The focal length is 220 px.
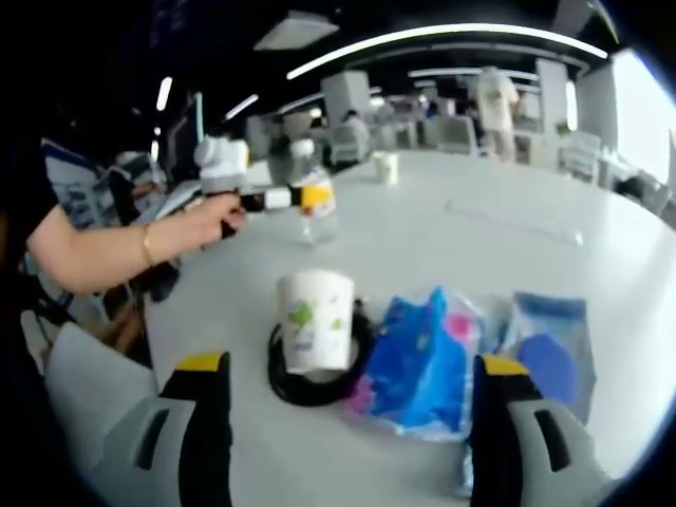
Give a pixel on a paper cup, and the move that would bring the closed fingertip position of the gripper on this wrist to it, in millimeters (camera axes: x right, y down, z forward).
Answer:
(315,317), offset (-37, -9, 44)

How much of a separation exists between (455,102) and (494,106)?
1044 millimetres

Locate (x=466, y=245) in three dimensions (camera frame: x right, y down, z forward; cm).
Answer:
(18.2, -1.9, 31.2)

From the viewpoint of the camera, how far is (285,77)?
3754 mm

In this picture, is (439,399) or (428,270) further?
(428,270)

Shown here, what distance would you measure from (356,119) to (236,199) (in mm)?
2969

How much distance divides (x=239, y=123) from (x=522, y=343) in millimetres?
5528

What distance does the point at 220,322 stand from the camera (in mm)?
273

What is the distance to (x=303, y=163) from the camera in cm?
30.2

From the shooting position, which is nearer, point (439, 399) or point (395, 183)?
point (439, 399)

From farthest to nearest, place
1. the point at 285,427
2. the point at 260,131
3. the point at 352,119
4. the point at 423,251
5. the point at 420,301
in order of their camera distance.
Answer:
the point at 260,131 > the point at 352,119 > the point at 423,251 > the point at 420,301 > the point at 285,427

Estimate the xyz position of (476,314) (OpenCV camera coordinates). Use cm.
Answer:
(13.8, 6.0, 20.7)

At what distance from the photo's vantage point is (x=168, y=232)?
20.8cm

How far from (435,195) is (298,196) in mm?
337

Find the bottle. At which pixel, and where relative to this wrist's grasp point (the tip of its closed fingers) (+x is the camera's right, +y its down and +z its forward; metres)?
(315, 207), offset (-0.059, -0.130, 0.197)

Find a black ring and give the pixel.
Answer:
(283, 389)

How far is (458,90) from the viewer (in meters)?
2.172

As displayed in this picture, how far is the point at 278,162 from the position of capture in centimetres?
427.5

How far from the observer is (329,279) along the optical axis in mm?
191

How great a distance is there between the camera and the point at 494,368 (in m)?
0.078
